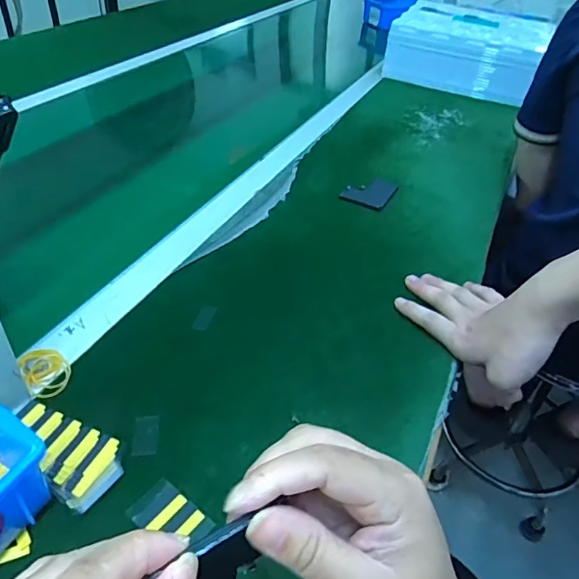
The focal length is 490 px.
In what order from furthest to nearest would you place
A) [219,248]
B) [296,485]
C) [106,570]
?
1. [219,248]
2. [296,485]
3. [106,570]

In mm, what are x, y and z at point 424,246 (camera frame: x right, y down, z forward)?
(160, -51, 588)

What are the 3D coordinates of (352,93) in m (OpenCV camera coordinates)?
(0.133, -0.413, 1.040)

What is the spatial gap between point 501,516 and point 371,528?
1115 mm

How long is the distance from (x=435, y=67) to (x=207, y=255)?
0.748 meters

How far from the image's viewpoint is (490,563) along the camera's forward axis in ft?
3.699

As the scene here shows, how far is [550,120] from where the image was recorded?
648 mm

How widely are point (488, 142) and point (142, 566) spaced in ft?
2.888

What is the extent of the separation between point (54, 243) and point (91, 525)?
34.3 centimetres

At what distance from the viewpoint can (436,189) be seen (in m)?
0.706

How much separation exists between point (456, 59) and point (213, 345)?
85.2cm

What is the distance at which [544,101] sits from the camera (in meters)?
0.650

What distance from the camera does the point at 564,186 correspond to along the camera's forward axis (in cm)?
61.4

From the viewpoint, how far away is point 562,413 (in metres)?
1.081

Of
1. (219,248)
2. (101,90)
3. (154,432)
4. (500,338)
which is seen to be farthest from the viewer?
(101,90)

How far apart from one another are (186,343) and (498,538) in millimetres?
1025

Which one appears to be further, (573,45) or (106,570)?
(573,45)

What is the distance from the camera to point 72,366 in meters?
0.414

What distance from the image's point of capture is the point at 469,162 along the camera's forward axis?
0.788 m

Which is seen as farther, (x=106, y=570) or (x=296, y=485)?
(x=296, y=485)

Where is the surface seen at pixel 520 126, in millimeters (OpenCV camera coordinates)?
(328, -232, 701)

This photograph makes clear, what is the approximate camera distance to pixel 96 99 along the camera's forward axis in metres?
1.438

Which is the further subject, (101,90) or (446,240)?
(101,90)
